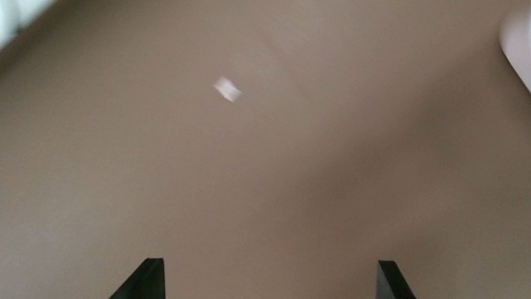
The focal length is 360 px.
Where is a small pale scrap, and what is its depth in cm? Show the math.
Pixel: (228, 90)
Edge pixels: (217, 79), (236, 98)
Size in pixels = √((236 − 217)² + (98 − 79)²) = 27 px
True size ≈ 4.1 cm
Distance = focal length × true size / size in pixels = 360 × 4.1 / 27 = 54.7 cm
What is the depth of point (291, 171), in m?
0.57
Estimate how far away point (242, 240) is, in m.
0.60
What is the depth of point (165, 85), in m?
0.56
